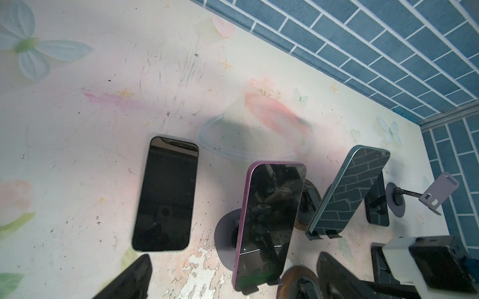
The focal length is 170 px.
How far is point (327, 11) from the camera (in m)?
0.38
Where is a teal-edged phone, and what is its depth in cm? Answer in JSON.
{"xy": [350, 191], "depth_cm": 24.6}
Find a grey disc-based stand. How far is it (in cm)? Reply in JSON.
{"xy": [224, 243], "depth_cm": 25.6}
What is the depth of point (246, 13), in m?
0.40
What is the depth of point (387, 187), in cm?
45.8
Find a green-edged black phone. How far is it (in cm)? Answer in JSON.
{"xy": [166, 193], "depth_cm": 23.9}
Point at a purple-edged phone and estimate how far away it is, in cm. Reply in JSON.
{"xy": [269, 217], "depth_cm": 18.1}
